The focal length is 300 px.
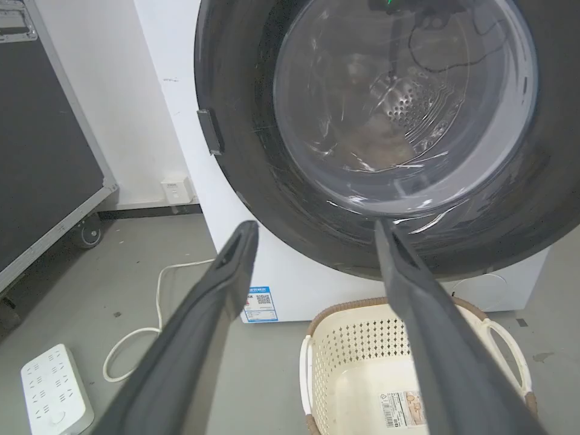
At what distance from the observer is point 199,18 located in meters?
0.34

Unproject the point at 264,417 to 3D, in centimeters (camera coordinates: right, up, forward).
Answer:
(-4.5, -35.5, 53.0)

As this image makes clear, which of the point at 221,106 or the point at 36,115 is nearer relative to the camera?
the point at 221,106

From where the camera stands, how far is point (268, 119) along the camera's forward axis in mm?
417

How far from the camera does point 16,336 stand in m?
0.82

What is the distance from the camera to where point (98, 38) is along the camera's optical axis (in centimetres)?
89.9

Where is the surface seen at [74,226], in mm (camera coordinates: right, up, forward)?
(-737, -30, 1068)

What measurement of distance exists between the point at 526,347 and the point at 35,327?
118.8cm

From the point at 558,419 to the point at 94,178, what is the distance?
1.38 metres

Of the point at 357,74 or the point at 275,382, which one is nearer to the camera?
the point at 357,74

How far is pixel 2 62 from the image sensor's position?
30.39 inches

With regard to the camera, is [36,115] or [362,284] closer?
[362,284]

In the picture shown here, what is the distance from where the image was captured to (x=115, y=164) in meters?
1.14

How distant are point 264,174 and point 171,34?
21.1cm

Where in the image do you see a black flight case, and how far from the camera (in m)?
(2, 151), 0.781 m

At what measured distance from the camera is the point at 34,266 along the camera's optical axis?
109.9 centimetres

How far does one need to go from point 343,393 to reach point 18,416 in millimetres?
662

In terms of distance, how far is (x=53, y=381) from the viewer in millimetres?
649
